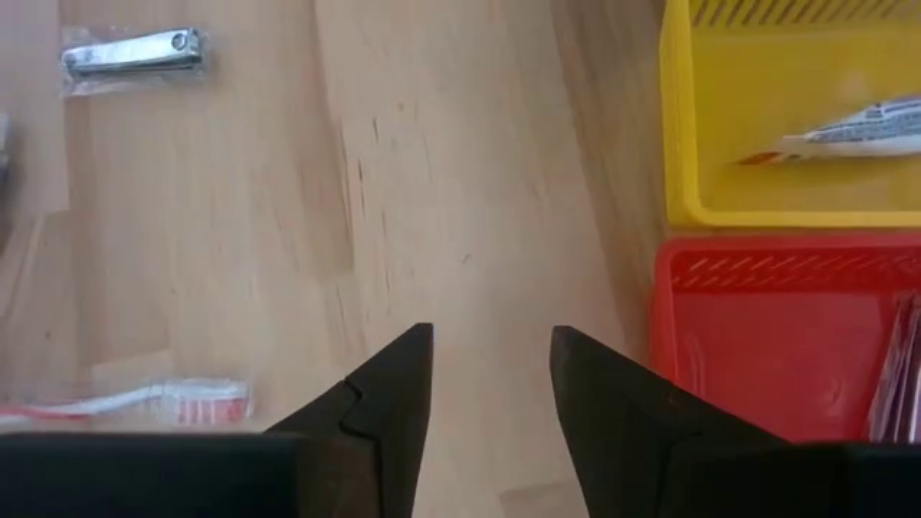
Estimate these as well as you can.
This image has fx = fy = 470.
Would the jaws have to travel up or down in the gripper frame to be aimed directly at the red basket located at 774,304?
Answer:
down
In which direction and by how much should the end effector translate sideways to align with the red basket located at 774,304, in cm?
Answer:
right 12.0
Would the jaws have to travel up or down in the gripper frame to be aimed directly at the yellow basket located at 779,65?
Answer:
up
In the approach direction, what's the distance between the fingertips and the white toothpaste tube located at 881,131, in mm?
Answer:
89
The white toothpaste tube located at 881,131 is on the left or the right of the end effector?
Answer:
right
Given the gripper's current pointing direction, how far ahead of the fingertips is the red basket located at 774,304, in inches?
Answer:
3.0
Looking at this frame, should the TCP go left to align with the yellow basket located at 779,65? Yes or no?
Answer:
No
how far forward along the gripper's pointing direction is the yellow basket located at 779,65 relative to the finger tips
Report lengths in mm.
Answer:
127
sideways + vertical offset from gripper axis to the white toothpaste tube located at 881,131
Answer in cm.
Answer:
right 15.2 / up 4.0
